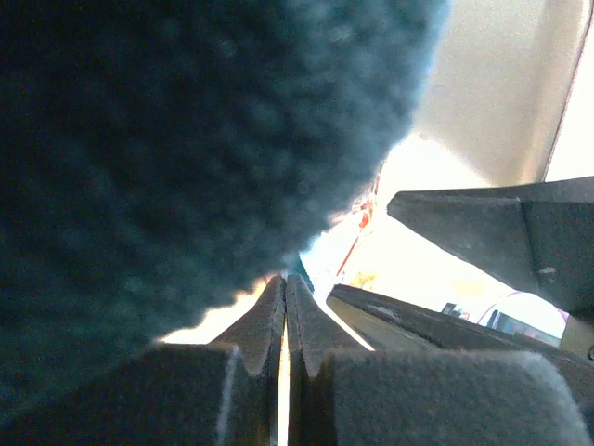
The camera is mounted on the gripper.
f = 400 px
Q1. Please report the distance between the lens and pixel [371, 302]. [centimetres]
A1. Looks like 12.3 centimeters.

Q2. Give me the depth of pixel [521, 215]. [centimetres]
A2. Its depth is about 12.7 centimeters.

Q3. Guess how far pixel [401, 218] is from the lens. [centimetres]
A3. About 15.9 centimeters from the camera.

Q4. Who is nearer to the camera, pixel [471, 205] or pixel [469, 331]?
A4. That's pixel [469, 331].

Q5. How far does pixel [569, 212] lie from the point of view of this shot? [centimetres]
A5. About 11.8 centimeters from the camera.

Q6. Tell me if pixel [217, 355] is nearer to the camera than 5 centimeters. Write 1 for yes and 0 for no.
A6. 1

Q7. In the actual world, pixel [217, 355] is how far from pixel [401, 218]? [centimetres]
A7. Straight line: 13.4 centimeters.

